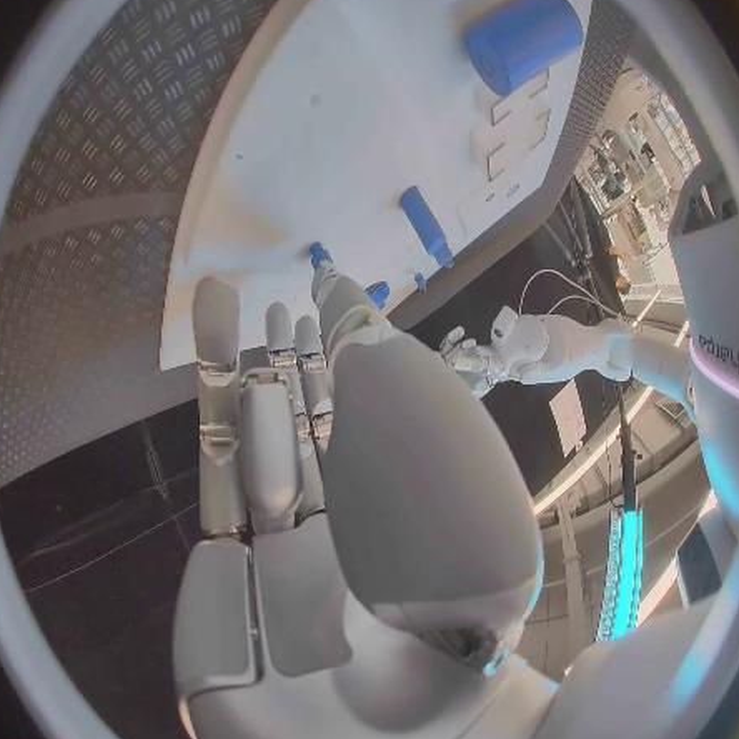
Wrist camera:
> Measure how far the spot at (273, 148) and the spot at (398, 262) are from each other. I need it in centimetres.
20.8
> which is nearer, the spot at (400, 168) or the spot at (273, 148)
spot at (273, 148)
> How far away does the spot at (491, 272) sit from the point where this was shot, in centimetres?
71.2
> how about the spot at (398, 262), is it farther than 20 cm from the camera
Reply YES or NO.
YES
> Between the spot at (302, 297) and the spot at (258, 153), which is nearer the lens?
spot at (258, 153)
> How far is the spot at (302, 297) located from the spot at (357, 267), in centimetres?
6.0
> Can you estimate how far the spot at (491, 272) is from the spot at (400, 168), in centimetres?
73.7
